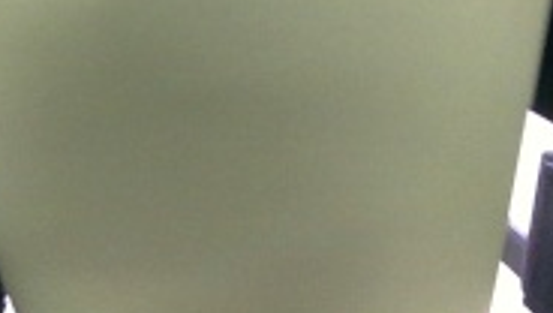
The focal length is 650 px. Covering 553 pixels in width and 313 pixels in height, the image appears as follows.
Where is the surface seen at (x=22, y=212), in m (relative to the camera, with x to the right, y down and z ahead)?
(-0.024, 0.005, 0.059)

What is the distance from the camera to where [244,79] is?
0.049 metres

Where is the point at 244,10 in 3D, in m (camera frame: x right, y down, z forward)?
(-0.002, -0.011, 0.047)

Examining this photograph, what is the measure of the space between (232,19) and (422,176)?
3.0cm

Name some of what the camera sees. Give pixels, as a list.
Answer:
- green bottle (223, 124)

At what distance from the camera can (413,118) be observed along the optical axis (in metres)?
0.064

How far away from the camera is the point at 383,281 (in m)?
0.066

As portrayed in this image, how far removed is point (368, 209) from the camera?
0.207 feet

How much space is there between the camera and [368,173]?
0.065 meters

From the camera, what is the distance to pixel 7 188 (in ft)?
0.193

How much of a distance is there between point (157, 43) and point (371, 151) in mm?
26

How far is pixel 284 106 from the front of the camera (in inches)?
2.23

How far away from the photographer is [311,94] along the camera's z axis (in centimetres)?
5.9
